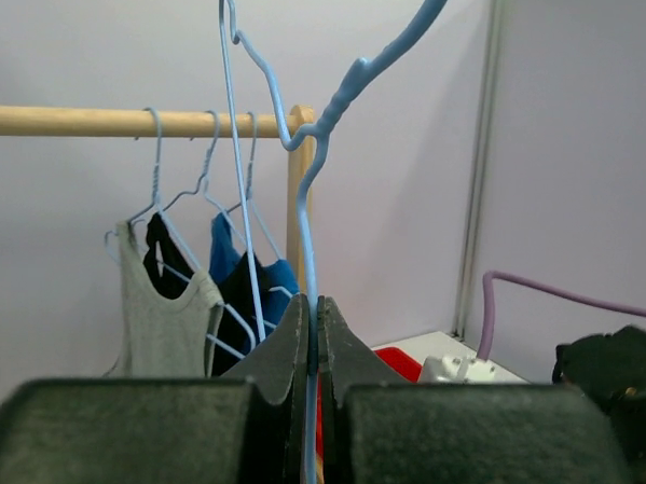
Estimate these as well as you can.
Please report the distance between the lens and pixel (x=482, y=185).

45 in.

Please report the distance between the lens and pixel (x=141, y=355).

21 in.

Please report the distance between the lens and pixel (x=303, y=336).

4 in.

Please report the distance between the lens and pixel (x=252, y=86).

32 in.

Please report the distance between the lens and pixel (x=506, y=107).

42 in.

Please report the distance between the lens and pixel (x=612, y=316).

34 in.

